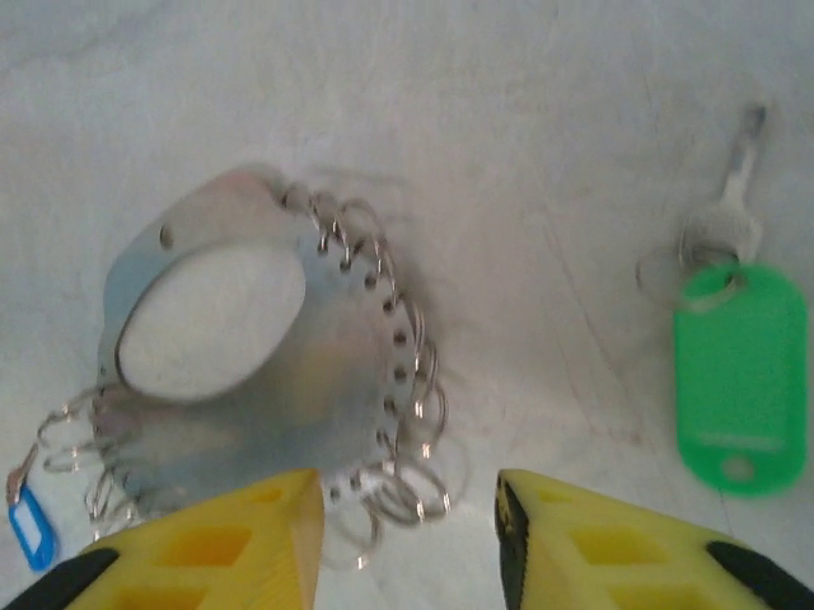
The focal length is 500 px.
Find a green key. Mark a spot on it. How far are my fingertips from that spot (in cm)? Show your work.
Where the fingertips would meet: at (409, 495), depth ≈ 9.3 cm
Green key: at (739, 327), depth ≈ 9.7 cm
Ahead = object depth - fingertip depth = 9.7 - 9.3 = 0.4 cm
Right of the fingertips ≈ 6.5 cm
Down from the fingertips ≈ -3.1 cm
Distance = √(ahead² + right² + down²) = √(0.4² + 6.5² + (-3.1)²) = 7.2 cm
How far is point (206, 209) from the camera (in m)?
0.179
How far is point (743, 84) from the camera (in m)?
0.099
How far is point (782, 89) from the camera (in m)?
0.097
